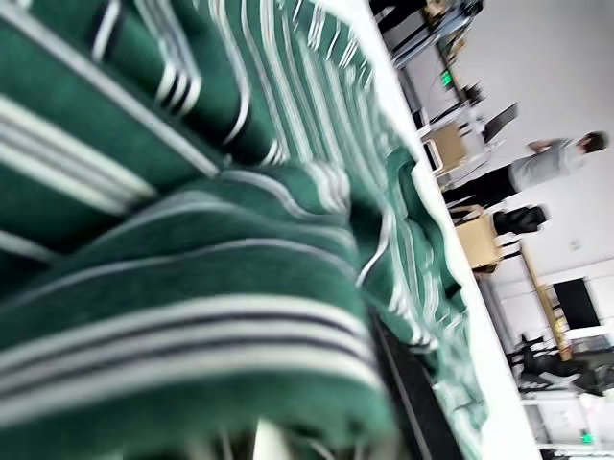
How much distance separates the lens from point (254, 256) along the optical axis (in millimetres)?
74

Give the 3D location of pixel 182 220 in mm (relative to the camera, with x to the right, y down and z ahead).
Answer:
(-35, -9, 84)

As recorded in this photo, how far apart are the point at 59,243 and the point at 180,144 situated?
44mm

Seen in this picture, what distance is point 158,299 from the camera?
0.06 m

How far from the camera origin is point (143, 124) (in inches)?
3.35

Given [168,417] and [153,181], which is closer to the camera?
[168,417]

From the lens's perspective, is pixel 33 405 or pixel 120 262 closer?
pixel 33 405

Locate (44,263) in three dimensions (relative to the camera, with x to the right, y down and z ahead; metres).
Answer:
(-0.064, 0.002, 0.072)

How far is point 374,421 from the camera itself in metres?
0.06

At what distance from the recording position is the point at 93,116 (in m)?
0.08

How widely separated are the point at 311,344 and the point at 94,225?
66 millimetres

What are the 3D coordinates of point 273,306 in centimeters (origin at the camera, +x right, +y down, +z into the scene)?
(-0.7, 1.2, 6.5)

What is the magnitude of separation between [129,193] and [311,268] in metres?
0.06

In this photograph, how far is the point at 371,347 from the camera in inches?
2.78

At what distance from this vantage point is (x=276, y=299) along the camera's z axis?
0.07 metres

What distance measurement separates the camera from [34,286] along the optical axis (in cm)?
6.6

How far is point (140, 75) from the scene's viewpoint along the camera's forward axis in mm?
86

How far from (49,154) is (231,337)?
0.06 meters

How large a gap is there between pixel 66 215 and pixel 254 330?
0.06m

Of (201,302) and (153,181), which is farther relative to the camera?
(153,181)
